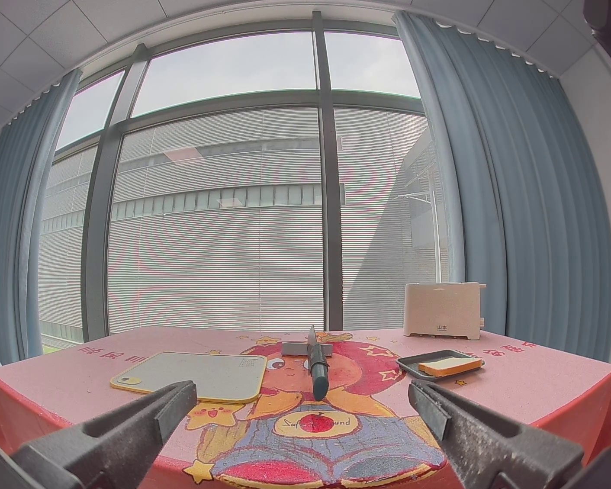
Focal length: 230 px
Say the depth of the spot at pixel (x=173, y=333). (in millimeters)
611 mm
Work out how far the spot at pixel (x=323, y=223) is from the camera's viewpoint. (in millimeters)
1110 mm
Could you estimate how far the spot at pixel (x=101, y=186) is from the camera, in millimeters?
1125 mm
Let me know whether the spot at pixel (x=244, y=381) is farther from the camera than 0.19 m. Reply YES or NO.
YES
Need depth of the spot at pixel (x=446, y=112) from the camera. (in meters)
1.007 m
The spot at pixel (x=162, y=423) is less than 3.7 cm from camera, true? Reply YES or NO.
NO
